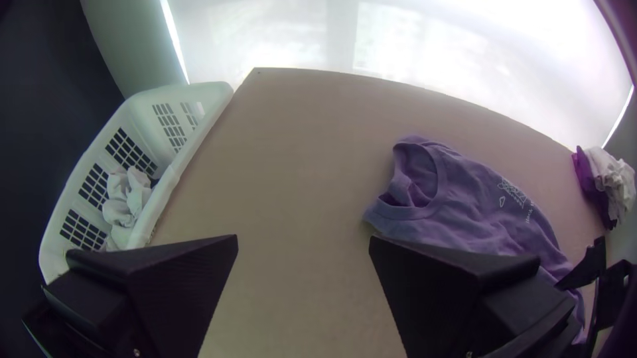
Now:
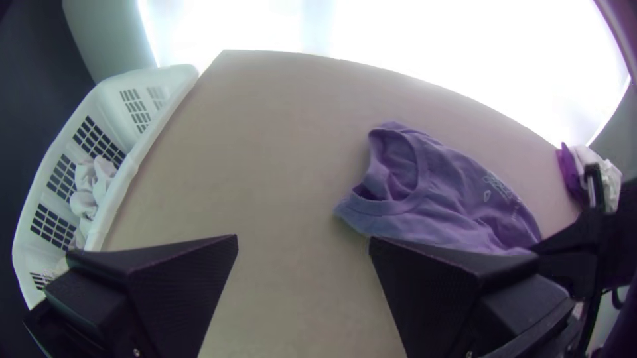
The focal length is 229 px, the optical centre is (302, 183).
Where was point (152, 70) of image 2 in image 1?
[184, 86]
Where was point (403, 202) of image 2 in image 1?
[423, 209]
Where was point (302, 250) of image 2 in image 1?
[334, 252]
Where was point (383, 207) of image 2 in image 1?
[405, 212]
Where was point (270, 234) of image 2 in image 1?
[305, 238]
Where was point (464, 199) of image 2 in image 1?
[481, 204]
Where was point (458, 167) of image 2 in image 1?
[475, 175]
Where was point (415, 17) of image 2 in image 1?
[432, 31]
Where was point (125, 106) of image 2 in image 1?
[157, 119]
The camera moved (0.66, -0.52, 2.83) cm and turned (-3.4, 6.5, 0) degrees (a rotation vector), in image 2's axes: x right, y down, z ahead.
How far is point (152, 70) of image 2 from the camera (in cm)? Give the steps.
In image 1: (184, 86)
Lens distortion: too large to triangulate
Depth by eye ≈ 36.7 cm
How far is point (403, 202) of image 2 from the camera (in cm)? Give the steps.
In image 1: (423, 209)
Lens distortion: too large to triangulate
Depth by eye ≈ 21.6 cm
